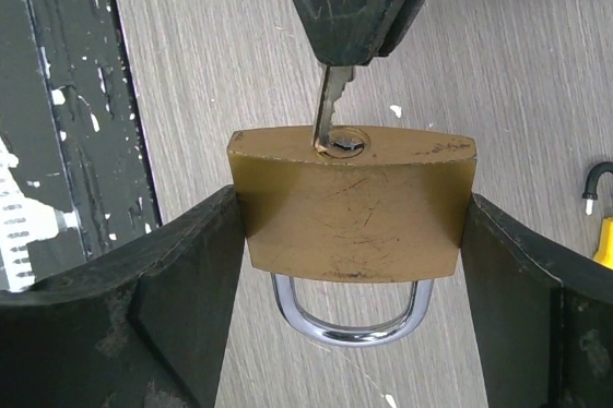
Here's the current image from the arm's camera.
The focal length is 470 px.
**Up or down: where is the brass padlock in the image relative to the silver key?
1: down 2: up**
1

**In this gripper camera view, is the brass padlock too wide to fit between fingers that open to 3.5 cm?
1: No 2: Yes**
2

